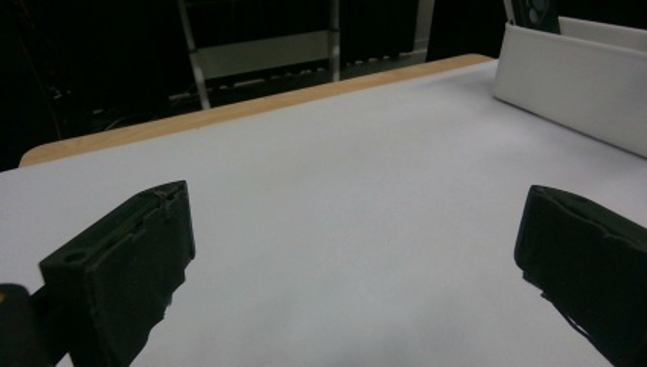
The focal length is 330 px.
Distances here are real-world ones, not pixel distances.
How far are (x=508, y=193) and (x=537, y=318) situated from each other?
0.127m

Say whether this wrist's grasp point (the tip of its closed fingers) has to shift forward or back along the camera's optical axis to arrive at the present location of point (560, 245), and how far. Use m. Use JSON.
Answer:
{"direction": "back", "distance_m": 0.037}

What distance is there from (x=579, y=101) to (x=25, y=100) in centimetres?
147.4

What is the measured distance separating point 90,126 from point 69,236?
70.88 inches

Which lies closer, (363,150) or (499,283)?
(499,283)

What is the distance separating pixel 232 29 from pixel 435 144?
163.1 centimetres

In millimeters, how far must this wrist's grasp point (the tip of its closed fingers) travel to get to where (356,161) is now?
232

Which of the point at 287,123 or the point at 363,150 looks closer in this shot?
the point at 363,150

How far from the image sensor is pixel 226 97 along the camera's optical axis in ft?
6.779

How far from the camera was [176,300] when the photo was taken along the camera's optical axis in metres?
0.215

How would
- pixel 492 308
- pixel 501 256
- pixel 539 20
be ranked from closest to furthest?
pixel 492 308 → pixel 501 256 → pixel 539 20

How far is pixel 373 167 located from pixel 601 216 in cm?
26.3

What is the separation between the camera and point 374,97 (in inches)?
18.68

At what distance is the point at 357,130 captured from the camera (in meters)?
0.394

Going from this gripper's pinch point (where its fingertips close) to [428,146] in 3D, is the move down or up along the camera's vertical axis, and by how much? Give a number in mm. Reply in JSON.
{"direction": "up", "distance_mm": 49}

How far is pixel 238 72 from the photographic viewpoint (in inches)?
68.26

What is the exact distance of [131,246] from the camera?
2.53 inches

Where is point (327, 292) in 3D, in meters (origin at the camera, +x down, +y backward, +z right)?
(0.071, -0.218, 0.002)

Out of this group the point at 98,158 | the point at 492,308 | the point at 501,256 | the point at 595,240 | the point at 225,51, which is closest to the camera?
the point at 595,240

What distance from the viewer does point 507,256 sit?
23.8 cm

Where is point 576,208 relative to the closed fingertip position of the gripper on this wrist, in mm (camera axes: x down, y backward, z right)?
(-2, 40, 47)

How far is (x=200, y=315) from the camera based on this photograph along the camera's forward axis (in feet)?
0.676

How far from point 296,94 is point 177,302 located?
1.312ft

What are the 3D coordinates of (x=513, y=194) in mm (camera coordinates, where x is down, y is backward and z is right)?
(10, -294, 169)

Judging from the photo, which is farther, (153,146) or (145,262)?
(153,146)

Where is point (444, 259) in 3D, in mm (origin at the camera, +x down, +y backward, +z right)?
(54, -238, 87)

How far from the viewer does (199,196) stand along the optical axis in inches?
11.85
